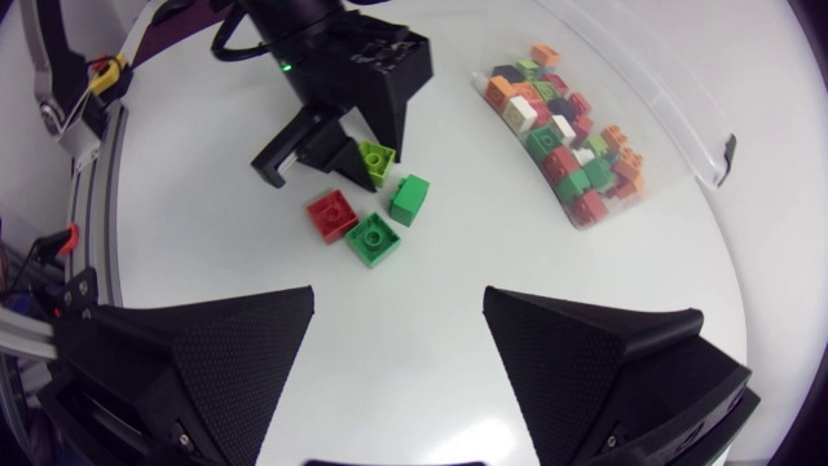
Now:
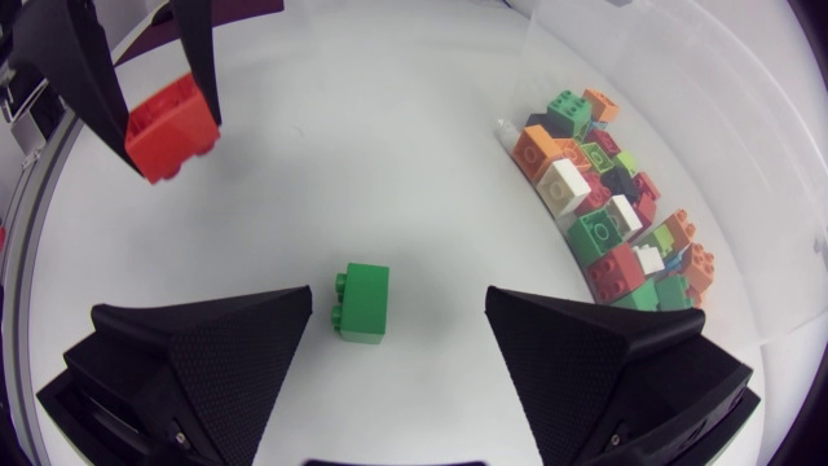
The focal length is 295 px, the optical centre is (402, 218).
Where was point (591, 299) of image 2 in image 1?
[548, 185]
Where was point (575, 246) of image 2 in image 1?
[531, 152]
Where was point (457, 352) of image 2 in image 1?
[464, 215]
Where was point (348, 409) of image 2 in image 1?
[408, 254]
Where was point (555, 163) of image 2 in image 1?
[511, 100]
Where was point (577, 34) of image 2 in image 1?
[518, 20]
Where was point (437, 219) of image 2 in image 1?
[441, 141]
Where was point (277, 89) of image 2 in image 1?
hidden
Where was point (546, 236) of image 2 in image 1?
[512, 146]
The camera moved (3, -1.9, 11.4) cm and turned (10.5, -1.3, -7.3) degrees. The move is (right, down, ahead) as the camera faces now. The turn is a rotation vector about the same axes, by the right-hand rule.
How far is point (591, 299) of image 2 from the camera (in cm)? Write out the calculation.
Match in image 1: (548, 185)
Lens distortion: too large to triangulate
Estimated depth ≈ 17.1 cm
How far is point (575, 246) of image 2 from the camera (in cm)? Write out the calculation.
Match in image 1: (531, 152)
Lens distortion: too large to triangulate
Estimated depth ≈ 18.4 cm
